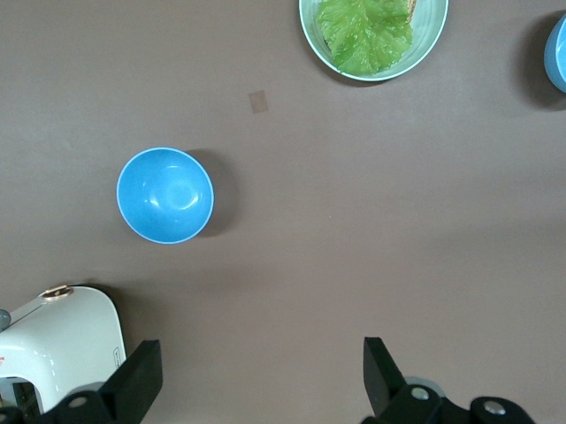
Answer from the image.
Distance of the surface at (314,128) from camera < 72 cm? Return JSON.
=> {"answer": true}
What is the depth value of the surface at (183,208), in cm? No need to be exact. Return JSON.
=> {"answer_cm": 52}
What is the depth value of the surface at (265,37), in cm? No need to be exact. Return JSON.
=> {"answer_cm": 48}
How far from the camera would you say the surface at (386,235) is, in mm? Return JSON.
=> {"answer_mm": 534}
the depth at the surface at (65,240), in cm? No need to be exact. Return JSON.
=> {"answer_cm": 54}
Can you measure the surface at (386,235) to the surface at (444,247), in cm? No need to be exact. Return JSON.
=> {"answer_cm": 9}
